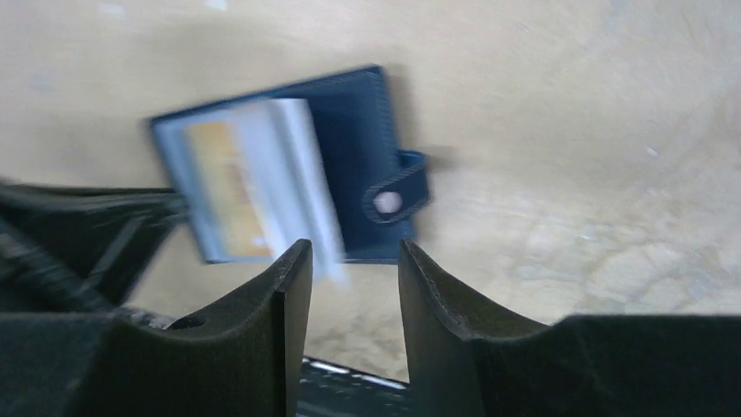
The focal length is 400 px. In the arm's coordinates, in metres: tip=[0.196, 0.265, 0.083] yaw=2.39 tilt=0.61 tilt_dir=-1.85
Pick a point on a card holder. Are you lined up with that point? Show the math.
Card holder: pixel (381, 191)
Spot straight below the gripper: (375, 217)
Offset right in the picture ≈ 0.002 m
Offset up in the picture ≈ 0.011 m
Picture right, in the arm's axes = (cos(yaw), sin(yaw)) = (cos(2.39), sin(2.39)) = (-0.731, 0.683)
Picture up, in the arm's axes = (-sin(yaw), cos(yaw)) = (-0.683, -0.731)
Move = offset right × picture right + offset up × picture up = 0.002 × (-0.731, 0.683) + 0.011 × (-0.683, -0.731) = (-0.009, -0.007) m
Goal = tip + move = (0.196, 0.265) + (-0.009, -0.007) = (0.187, 0.258) m
Length of the move = √((-0.009)² + (-0.007)²) = 0.011 m
Lined up (within 0.02 m)? 0.011 < 0.02, so yes
